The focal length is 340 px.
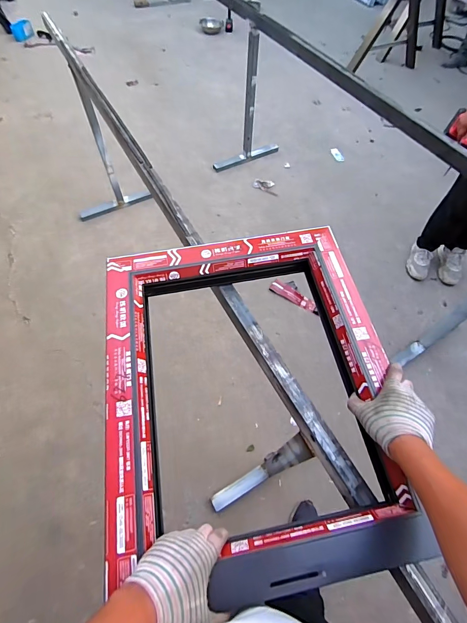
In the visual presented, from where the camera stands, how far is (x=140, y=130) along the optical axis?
219.3 cm

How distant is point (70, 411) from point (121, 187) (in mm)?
1312

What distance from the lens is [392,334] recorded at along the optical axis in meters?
1.691

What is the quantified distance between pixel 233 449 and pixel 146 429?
3.102 feet

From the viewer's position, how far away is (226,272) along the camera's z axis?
2.433 feet

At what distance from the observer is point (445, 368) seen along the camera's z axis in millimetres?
1600

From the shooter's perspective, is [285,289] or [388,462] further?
[285,289]

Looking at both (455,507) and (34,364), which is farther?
(34,364)

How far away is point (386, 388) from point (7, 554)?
1464 millimetres

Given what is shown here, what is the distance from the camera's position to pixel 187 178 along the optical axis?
2.229 meters

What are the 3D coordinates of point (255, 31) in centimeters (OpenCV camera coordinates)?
(11.3, -144.1, 164.6)

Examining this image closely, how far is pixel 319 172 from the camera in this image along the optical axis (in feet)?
7.649

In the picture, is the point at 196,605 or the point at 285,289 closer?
the point at 196,605

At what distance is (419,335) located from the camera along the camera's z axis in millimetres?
1661

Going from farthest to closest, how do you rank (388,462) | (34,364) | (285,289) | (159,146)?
(159,146), (285,289), (34,364), (388,462)

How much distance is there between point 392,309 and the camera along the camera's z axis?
1.765 m

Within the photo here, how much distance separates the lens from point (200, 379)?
5.097ft

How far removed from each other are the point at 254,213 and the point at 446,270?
1161 millimetres

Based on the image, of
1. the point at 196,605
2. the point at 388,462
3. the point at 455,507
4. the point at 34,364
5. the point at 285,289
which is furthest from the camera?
the point at 285,289

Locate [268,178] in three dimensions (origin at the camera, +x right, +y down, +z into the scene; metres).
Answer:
(0.230, -0.881, 2.173)

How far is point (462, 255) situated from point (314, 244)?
4.961ft

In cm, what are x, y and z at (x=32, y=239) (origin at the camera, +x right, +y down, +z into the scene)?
(-110.7, -40.0, 182.8)

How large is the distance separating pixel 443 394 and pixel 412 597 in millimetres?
1217
